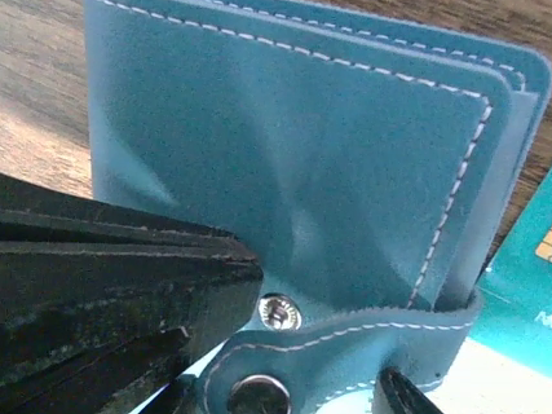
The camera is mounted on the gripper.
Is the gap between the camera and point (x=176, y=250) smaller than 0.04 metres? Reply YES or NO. NO
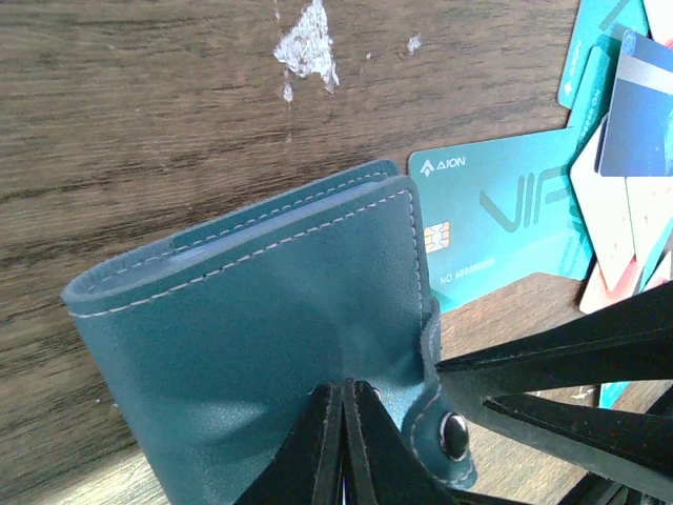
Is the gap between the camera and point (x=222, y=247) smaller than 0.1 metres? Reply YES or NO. YES
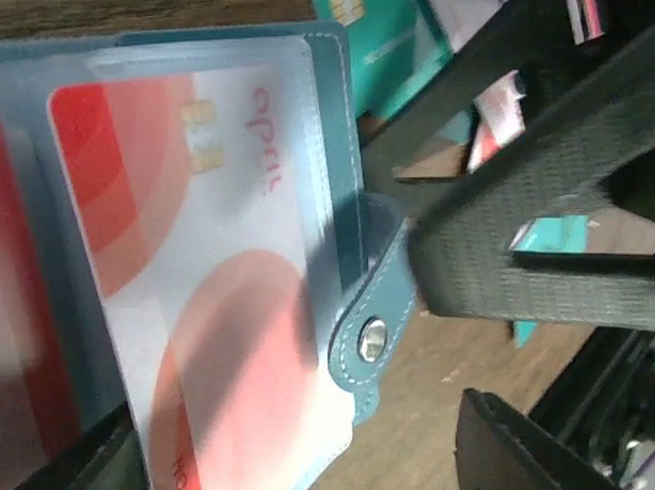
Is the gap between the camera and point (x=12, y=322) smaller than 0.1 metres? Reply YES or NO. YES
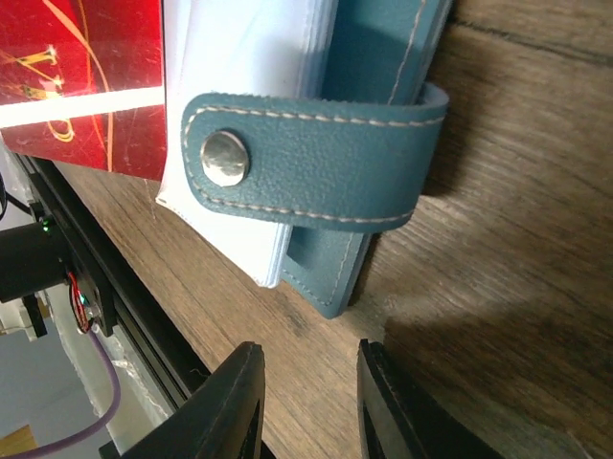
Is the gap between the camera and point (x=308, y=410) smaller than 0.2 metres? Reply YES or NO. YES
